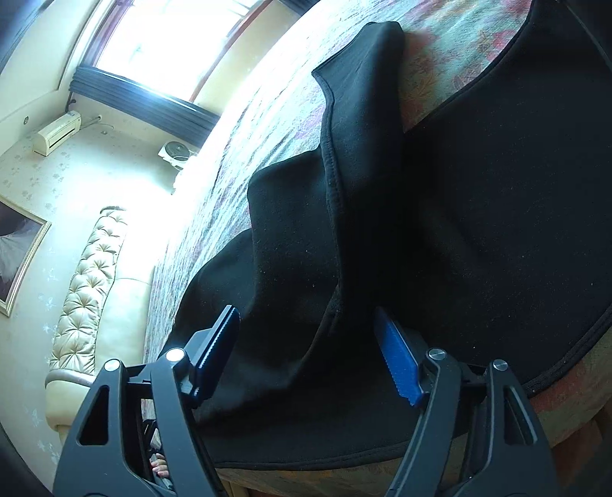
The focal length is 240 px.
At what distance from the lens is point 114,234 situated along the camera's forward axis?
1.222 m

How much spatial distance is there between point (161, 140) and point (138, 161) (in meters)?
0.557

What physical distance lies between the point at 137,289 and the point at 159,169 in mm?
1809

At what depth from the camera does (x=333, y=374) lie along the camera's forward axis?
0.416 ft

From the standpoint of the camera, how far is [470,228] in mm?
89

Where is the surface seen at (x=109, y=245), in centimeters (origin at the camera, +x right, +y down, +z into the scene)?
(-131.8, -2.4, 115.4)

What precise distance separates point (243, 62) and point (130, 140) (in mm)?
1823

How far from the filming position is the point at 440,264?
10.0cm

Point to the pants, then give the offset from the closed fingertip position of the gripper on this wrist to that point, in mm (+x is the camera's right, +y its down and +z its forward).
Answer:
(497, 190), offset (87, -64, -49)

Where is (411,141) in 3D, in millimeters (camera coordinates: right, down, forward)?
(68, -70, 129)

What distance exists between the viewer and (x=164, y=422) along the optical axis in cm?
4.0

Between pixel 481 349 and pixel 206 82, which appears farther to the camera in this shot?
pixel 206 82

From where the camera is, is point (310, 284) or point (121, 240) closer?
point (310, 284)

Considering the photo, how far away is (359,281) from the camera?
0.111 metres

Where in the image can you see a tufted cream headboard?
(87, 283)

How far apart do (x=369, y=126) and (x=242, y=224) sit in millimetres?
211

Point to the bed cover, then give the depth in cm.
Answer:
(267, 115), 40.8 cm

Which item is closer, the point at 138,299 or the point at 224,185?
the point at 224,185

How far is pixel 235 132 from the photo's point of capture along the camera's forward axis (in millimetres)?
592

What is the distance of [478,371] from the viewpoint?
0.064 m

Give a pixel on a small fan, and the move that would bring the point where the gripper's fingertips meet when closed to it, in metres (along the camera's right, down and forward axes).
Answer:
(176, 152), offset (-1.567, -1.190, 2.183)
